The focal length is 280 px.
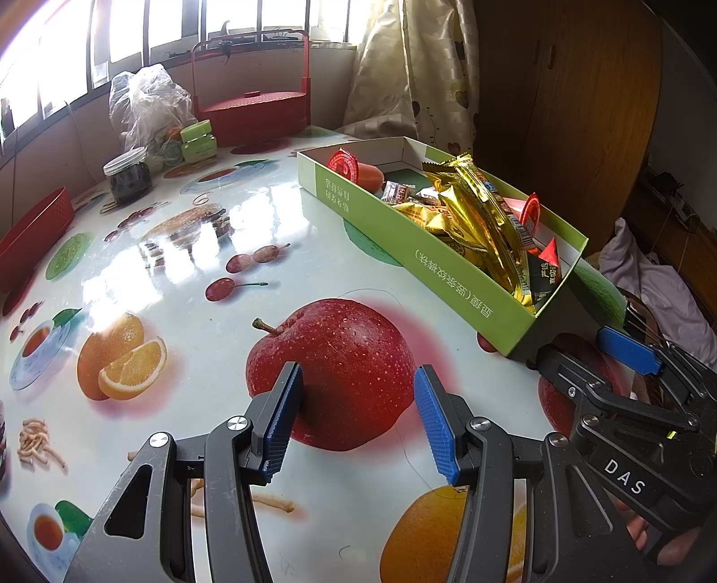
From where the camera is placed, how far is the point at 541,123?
1.895ft

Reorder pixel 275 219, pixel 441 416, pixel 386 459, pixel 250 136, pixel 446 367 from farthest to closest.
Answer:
pixel 250 136 > pixel 275 219 > pixel 446 367 > pixel 386 459 > pixel 441 416

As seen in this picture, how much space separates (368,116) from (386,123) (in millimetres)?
113

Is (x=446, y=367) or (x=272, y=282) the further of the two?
(x=272, y=282)

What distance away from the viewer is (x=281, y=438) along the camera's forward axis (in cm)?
8.0

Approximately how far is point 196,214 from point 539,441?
0.971ft

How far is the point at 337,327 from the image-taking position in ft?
0.488

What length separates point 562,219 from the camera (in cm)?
18.8

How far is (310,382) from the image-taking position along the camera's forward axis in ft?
0.414

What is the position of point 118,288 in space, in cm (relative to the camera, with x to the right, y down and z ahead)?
(-18.6, -1.1, 15.7)

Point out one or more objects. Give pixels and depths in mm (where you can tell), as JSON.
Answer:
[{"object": "green cardboard box", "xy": [448, 278], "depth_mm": 152}, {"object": "plastic bag", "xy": [143, 107]}, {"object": "red handled basket", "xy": [251, 107], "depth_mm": 344}, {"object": "red tray", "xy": [32, 233]}, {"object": "dark jar", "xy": [127, 177]}, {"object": "green jar", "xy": [196, 141], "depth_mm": 301}]

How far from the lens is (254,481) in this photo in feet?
0.202

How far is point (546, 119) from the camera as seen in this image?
1.827 feet

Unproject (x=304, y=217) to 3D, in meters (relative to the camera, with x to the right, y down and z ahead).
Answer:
(-0.043, -0.070, 0.221)

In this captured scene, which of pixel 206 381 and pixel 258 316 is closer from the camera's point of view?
pixel 206 381

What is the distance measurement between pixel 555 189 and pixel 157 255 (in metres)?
0.995

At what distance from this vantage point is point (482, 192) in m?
0.198

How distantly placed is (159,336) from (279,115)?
42.0cm
